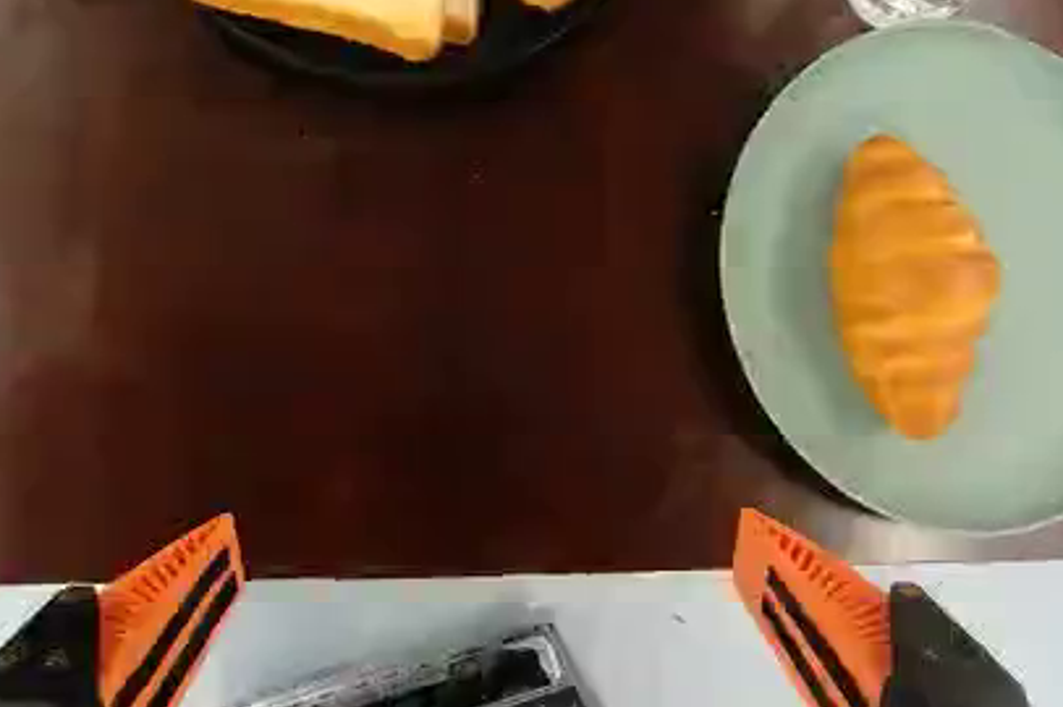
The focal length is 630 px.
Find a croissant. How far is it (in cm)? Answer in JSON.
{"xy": [912, 265], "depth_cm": 27.9}
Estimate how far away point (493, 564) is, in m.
0.295
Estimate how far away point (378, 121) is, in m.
0.302
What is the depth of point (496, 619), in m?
1.018
